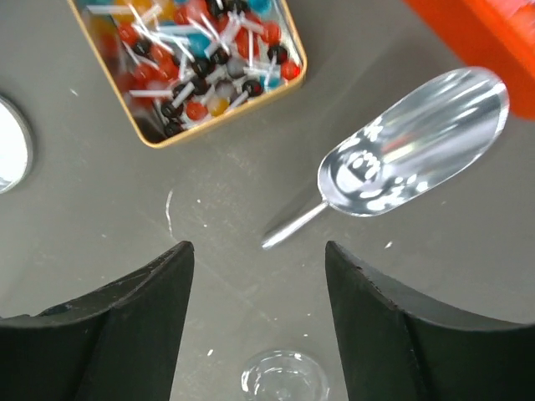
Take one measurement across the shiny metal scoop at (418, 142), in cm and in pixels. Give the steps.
Actual size: about 19.0 cm
Endpoints: (263, 246), (505, 86)
Apparent size = sqrt((505 - 263)^2 + (246 - 86)^2) = 290 px
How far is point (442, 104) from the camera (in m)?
0.18
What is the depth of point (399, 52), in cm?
22.8
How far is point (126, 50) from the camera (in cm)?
23.6
